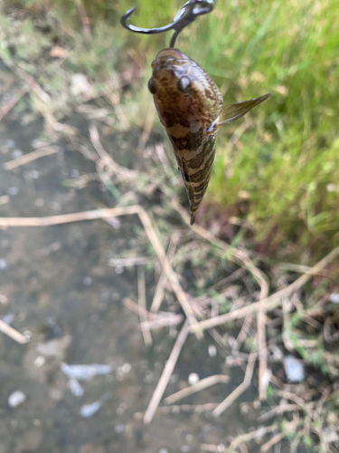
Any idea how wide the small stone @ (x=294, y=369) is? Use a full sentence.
The breadth of the small stone @ (x=294, y=369) is about 2.1 centimetres.
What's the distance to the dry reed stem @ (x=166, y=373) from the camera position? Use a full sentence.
The camera is separated from the dry reed stem @ (x=166, y=373) by 48.1 centimetres.
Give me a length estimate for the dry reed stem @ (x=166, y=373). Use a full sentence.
From one end to the other, the dry reed stem @ (x=166, y=373) is roughly 12.4 centimetres.
